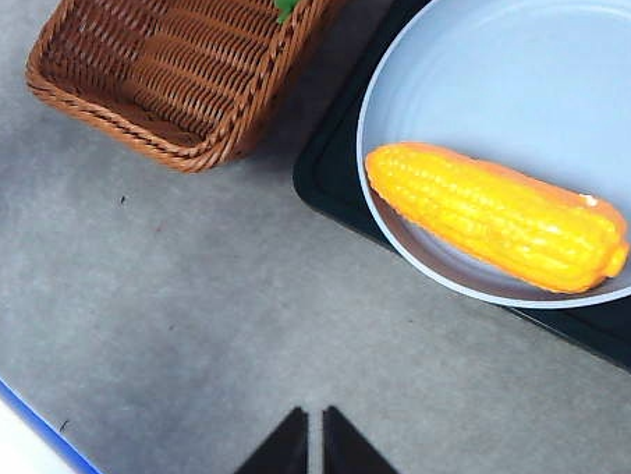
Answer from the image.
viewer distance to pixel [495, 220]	0.295 m
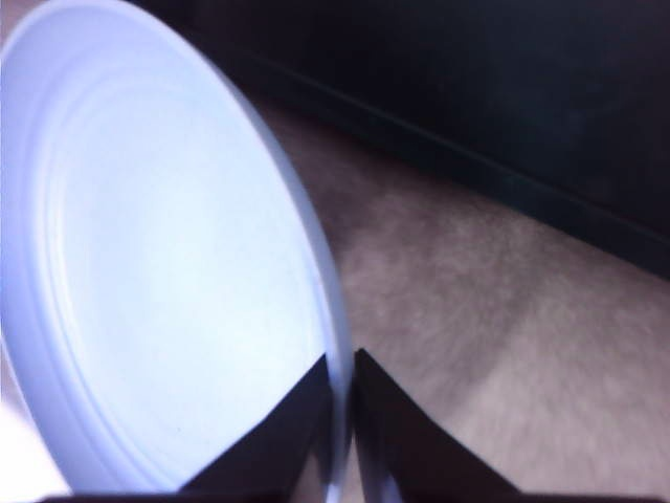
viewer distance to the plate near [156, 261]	0.170 m
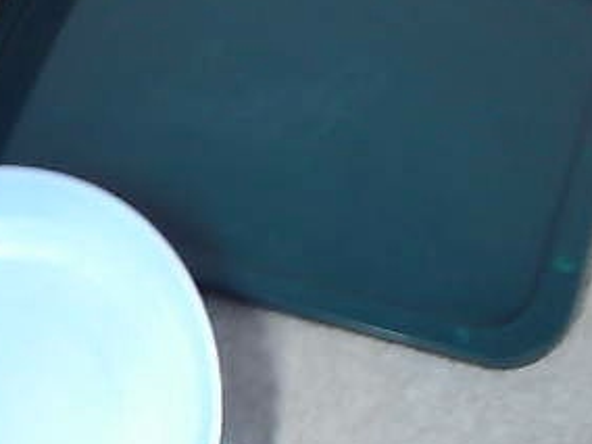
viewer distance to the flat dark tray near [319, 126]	0.364 m
